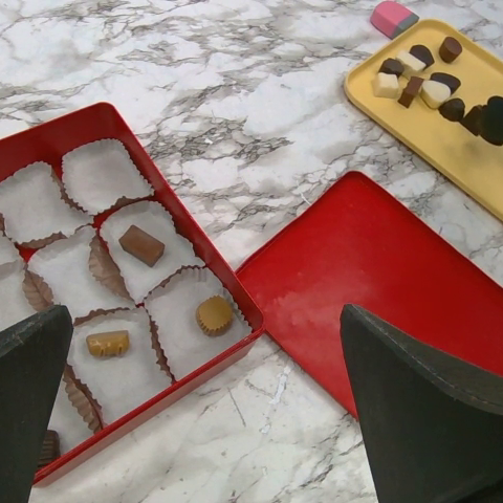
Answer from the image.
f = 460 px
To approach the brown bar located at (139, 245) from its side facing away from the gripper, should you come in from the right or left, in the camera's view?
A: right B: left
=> B
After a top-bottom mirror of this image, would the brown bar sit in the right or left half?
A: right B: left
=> B
